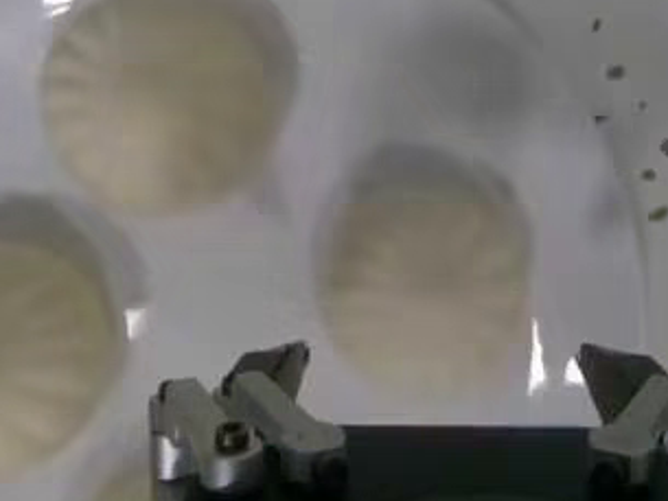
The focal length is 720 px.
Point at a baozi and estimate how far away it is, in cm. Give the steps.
Pixel: (425, 276)
Edges: (421, 399), (429, 150)
Size in the image = √((429 - 421)² + (399 - 150)²) = 249 px
Actual size ≈ 10.3 cm
Depth = focal length · actual size / size in the image = 720 · 10.3 / 249 = 29.8 cm
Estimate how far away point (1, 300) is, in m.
0.234
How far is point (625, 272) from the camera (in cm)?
29.3
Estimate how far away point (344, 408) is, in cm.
29.3
